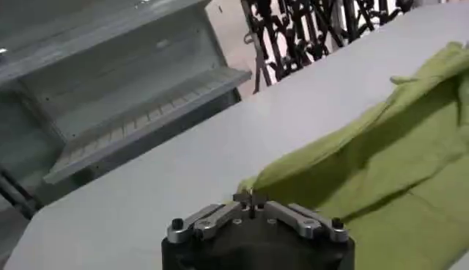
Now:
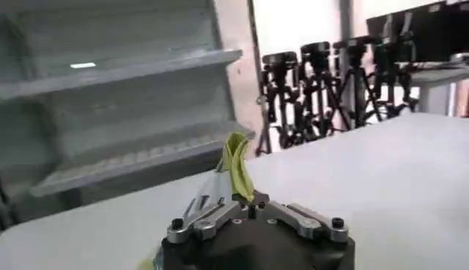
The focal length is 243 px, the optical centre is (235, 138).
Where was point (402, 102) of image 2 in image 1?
[395, 7]
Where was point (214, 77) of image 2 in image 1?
[194, 21]
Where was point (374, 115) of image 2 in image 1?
[367, 29]
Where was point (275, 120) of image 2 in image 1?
[267, 57]
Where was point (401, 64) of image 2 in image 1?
out of view
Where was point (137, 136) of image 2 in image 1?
[131, 105]
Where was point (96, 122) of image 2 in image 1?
[84, 100]
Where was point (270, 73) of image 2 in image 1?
[254, 5]
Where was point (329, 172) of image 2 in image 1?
[345, 84]
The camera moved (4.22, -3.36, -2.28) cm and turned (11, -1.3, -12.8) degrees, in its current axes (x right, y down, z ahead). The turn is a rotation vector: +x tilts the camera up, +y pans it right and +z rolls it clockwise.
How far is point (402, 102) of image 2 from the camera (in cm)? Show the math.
Match in image 1: (395, 7)
Lens distortion: small
With the camera's turn undone = (395, 7) rotated by (-11, 1.3, 12.8) degrees = (411, 96)
Parallax in x = 411 - 402 = 9 px, too small to triangulate
Depth by eye ~ 148.8 cm
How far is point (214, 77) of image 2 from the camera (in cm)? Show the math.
Match in image 1: (194, 21)
Lens distortion: small
With the camera's turn undone = (194, 21) rotated by (-11, 1.3, 12.8) degrees = (222, 69)
Parallax in x = 222 - 214 = 8 px, too small to triangulate
Depth by eye ~ 136.3 cm
